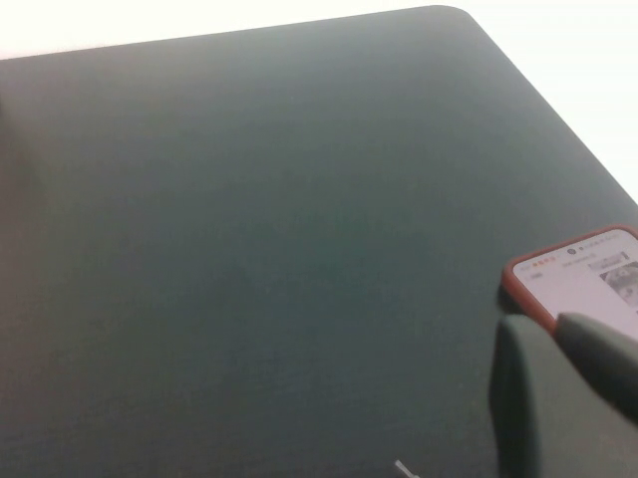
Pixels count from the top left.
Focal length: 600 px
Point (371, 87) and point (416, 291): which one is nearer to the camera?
Between point (371, 87) and point (416, 291), the one that comes first in depth is point (416, 291).
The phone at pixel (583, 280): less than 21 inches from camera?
Yes.
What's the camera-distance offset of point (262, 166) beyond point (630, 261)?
From the camera, point (262, 166) is more distant than point (630, 261) by 4 inches.
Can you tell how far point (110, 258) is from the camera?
Point (110, 258) sits 14 inches from the camera.
